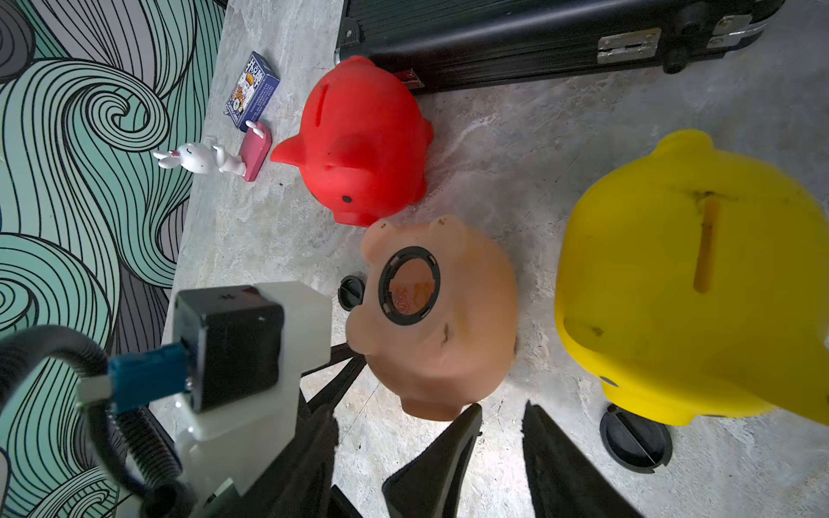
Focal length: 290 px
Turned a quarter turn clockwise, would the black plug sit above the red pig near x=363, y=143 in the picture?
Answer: no
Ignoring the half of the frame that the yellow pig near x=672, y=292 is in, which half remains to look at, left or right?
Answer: left
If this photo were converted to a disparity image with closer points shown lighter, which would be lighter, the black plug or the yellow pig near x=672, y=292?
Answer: the yellow pig
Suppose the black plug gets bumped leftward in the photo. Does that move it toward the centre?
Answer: yes
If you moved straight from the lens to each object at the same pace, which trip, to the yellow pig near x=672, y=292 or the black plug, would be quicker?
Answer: the yellow pig
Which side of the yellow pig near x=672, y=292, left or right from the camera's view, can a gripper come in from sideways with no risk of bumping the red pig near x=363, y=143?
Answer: right
